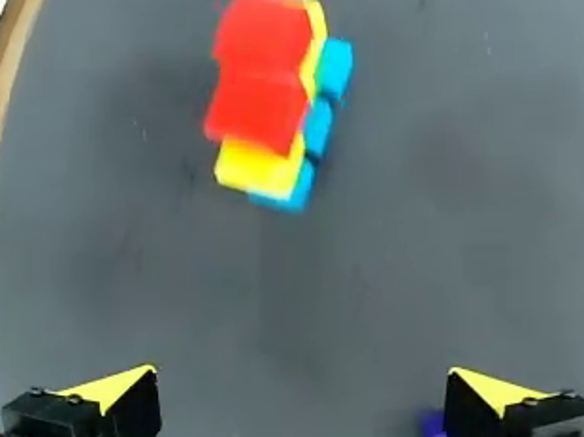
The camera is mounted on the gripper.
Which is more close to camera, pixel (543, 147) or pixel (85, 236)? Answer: Pixel (543, 147)
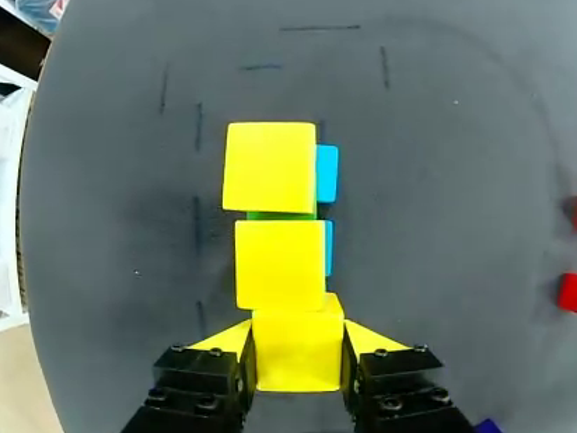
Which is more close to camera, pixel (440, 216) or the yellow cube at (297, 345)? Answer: The yellow cube at (297, 345)
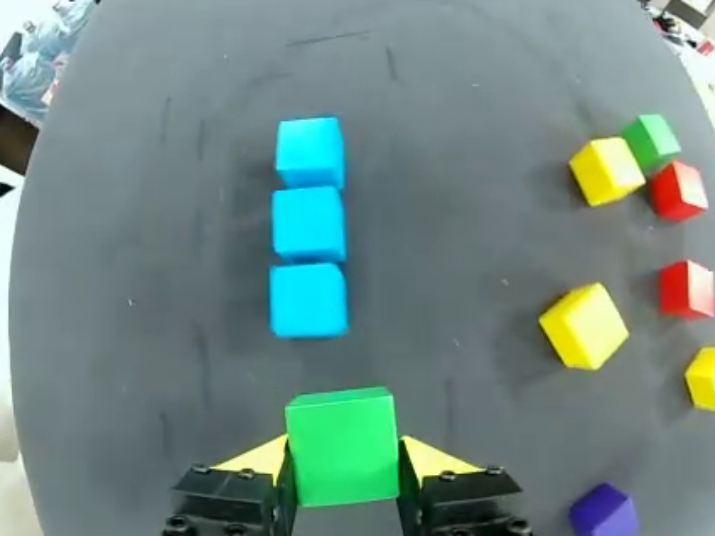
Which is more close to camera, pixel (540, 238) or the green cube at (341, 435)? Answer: The green cube at (341, 435)
